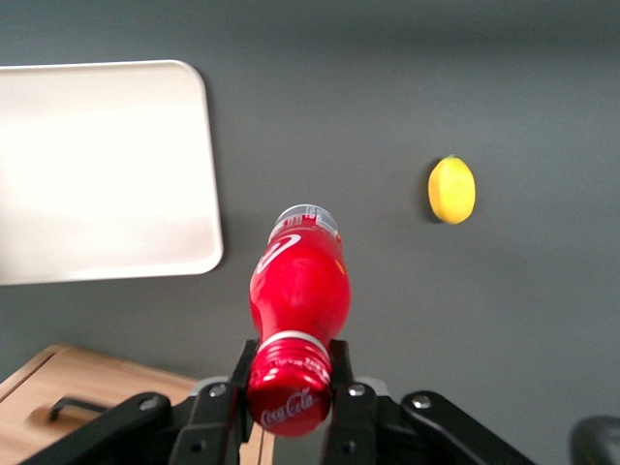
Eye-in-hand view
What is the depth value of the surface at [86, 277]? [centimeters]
50.3 centimeters

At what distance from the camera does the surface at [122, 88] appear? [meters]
0.446 meters

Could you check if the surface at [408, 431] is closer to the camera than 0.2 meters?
Yes

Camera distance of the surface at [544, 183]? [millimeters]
501 millimeters

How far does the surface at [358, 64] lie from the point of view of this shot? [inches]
17.8 inches

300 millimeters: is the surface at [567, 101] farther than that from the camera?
Yes

